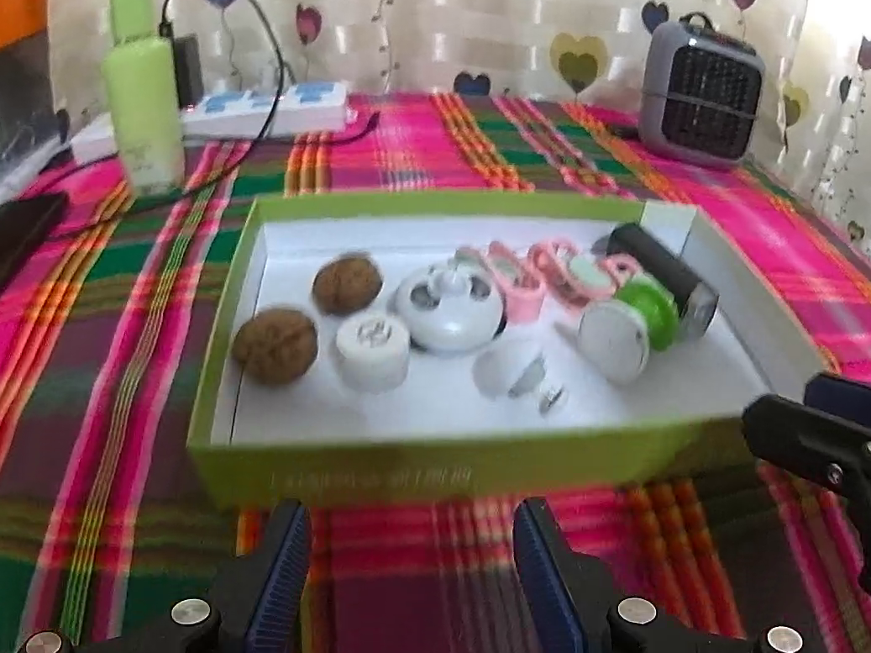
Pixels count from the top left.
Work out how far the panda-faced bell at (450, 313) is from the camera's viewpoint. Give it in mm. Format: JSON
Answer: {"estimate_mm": 200}
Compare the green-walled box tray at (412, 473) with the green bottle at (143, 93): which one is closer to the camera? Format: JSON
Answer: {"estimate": "green-walled box tray"}
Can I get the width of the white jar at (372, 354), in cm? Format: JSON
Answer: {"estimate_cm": 2.6}
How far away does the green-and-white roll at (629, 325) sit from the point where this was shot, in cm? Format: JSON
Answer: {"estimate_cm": 18.3}
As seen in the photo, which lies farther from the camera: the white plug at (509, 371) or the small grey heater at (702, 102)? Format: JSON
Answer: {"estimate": "small grey heater"}
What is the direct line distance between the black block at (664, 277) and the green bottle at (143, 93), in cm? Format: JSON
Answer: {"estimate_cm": 32.1}
